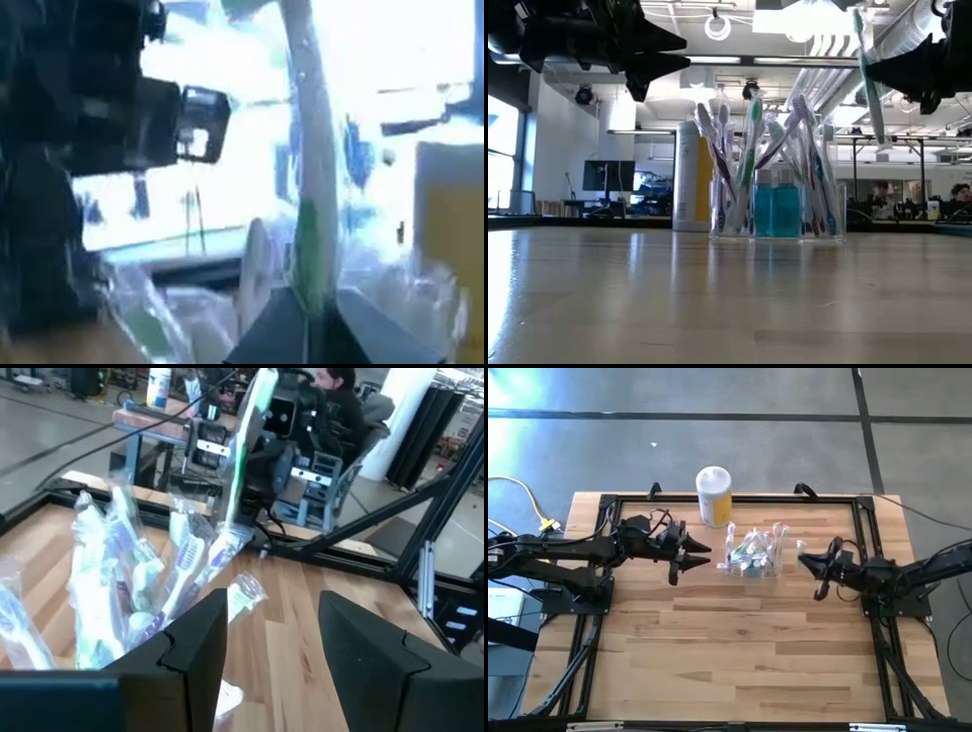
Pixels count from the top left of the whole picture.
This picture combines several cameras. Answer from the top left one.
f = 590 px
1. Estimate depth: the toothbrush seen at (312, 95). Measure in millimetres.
106
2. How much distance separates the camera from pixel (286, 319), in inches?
3.4
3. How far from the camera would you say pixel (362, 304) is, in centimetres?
9.3
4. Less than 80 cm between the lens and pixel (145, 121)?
yes
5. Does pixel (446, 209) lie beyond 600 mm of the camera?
no
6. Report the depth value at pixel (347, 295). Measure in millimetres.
97
